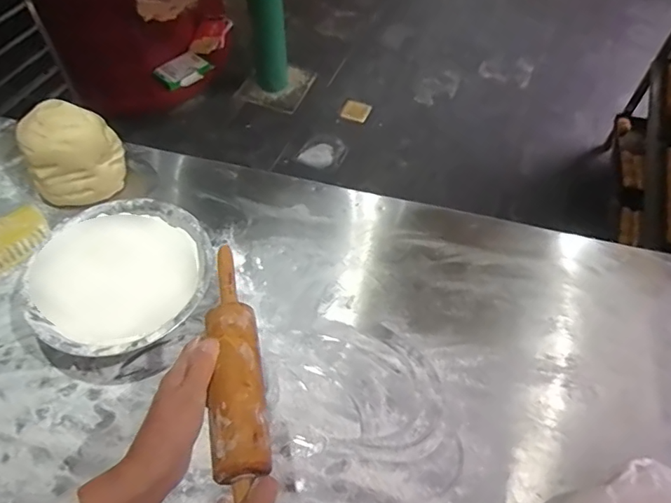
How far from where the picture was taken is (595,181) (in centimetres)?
190.9

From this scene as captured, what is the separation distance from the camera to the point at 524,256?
900mm

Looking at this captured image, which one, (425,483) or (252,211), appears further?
(252,211)

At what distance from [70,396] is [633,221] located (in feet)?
5.824

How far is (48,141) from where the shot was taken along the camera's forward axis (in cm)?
85.4

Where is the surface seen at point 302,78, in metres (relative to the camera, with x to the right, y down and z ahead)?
(-0.160, -0.838, 2.438)

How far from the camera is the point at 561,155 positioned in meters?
2.057

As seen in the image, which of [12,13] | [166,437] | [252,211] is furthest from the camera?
[12,13]

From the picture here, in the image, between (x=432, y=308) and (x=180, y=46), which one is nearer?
(x=432, y=308)

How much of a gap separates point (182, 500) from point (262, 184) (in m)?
0.576

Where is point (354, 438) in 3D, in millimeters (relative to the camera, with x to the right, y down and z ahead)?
(27, 268, 719)

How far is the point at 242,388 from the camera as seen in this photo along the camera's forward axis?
0.465 metres

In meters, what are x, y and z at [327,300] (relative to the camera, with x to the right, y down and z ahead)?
(-0.014, 0.083, 0.843)

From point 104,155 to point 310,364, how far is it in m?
0.535

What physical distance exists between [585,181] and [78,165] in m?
1.745

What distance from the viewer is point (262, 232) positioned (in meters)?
0.927

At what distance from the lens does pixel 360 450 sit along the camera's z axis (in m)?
0.711

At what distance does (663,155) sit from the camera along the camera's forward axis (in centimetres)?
158.6

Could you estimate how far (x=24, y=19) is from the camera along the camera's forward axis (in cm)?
172.3

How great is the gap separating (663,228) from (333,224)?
1045 millimetres

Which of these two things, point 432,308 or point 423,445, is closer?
point 423,445

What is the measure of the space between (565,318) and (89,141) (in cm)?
87.1

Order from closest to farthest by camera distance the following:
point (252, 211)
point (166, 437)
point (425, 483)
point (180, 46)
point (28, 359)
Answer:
point (166, 437) → point (425, 483) → point (28, 359) → point (252, 211) → point (180, 46)
